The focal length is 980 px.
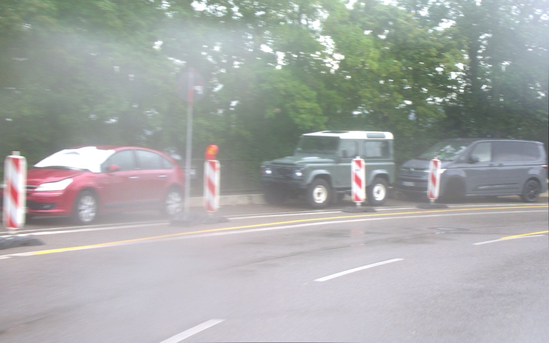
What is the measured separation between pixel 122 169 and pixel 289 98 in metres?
9.25

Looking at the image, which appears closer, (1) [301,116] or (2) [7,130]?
(2) [7,130]

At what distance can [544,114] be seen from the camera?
34.0 meters

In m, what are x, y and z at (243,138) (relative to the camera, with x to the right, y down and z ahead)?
(-0.86, -0.87, 29.06)

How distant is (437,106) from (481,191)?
31.6 feet

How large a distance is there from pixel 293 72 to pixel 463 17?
1256 cm

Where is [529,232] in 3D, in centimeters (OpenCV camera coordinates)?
(520, 129, 1981)

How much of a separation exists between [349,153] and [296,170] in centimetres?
151

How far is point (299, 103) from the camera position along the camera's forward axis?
27158mm

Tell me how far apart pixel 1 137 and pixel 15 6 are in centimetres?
297

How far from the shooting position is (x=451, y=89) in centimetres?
3742

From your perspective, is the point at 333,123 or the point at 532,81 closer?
the point at 333,123

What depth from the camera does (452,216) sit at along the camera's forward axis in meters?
23.8

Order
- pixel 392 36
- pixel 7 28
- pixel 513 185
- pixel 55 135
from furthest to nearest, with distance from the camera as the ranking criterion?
pixel 392 36, pixel 513 185, pixel 55 135, pixel 7 28

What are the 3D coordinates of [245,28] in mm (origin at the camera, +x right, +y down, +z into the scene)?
(-854, -4374, 30982)

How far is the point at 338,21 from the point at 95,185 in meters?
11.7

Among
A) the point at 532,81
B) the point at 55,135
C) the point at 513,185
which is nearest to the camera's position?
the point at 55,135

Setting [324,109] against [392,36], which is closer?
[324,109]

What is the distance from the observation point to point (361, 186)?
23559mm

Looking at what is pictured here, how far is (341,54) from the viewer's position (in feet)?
108

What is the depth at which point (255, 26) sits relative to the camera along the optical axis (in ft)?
104

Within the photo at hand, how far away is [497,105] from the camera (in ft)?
111

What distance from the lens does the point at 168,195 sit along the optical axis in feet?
65.1
